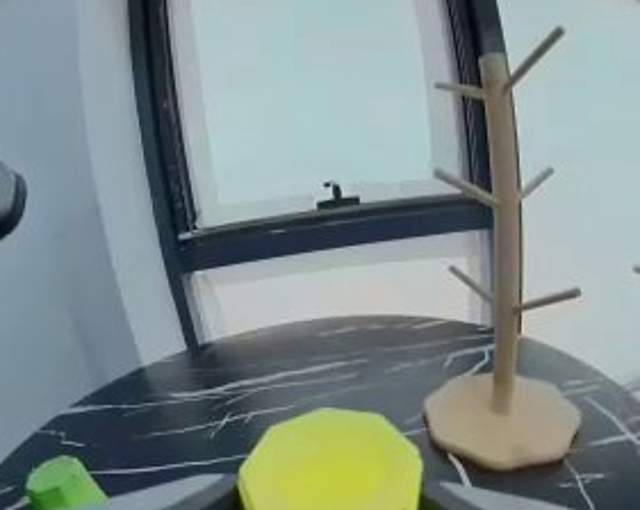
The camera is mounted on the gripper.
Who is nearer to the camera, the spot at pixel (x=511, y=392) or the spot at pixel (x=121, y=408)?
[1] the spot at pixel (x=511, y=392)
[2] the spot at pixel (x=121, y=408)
1
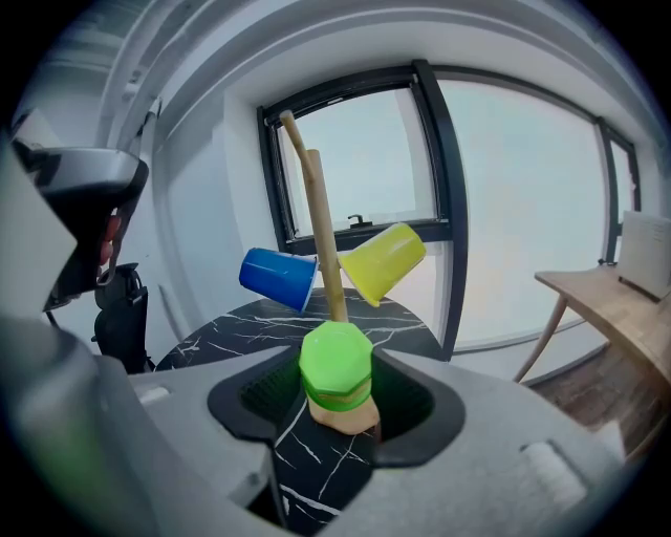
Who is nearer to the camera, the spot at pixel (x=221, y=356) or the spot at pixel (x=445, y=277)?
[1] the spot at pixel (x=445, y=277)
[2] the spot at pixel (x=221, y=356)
2
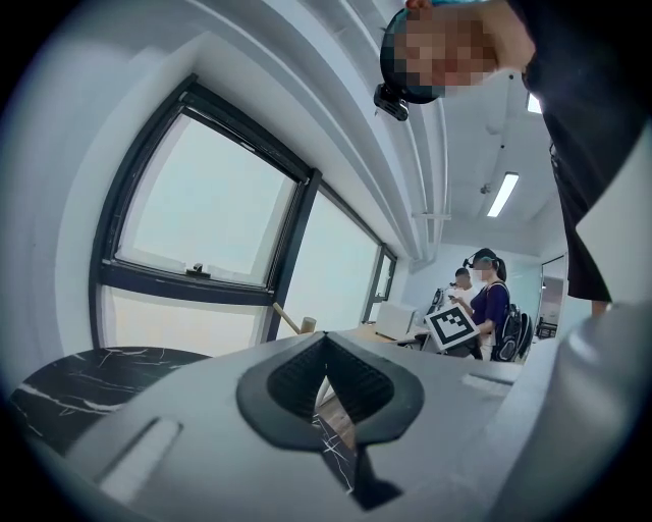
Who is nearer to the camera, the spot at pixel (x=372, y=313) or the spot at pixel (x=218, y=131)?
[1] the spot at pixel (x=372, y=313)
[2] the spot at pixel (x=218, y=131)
2
